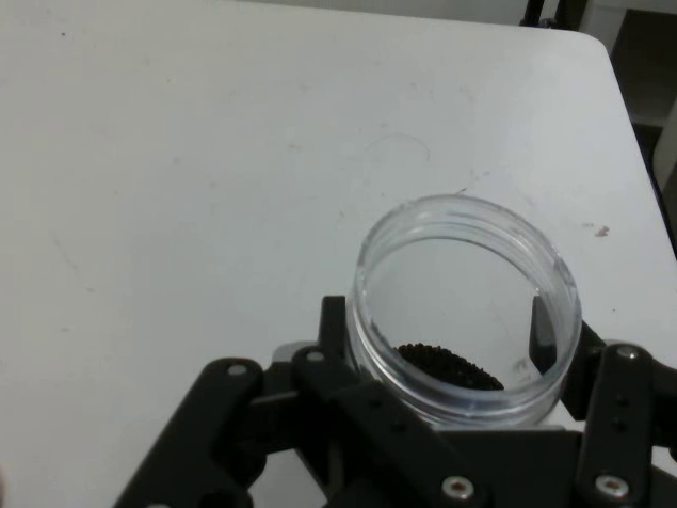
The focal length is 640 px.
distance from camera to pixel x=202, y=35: 23.5 inches
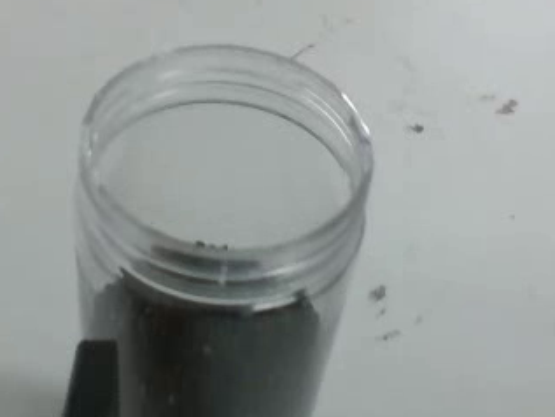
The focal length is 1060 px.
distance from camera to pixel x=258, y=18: 21.0 inches
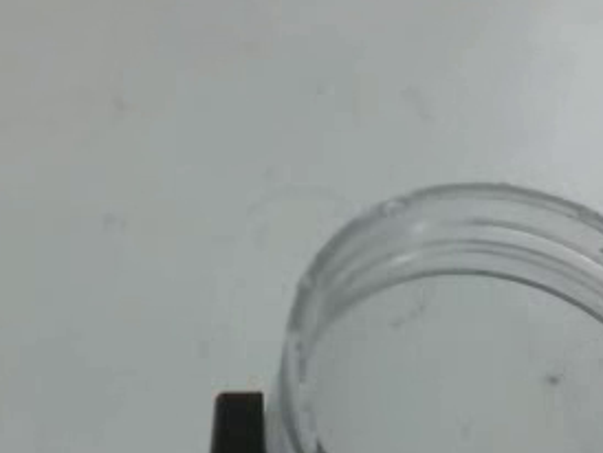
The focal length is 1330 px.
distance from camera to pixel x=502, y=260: 8.3 inches
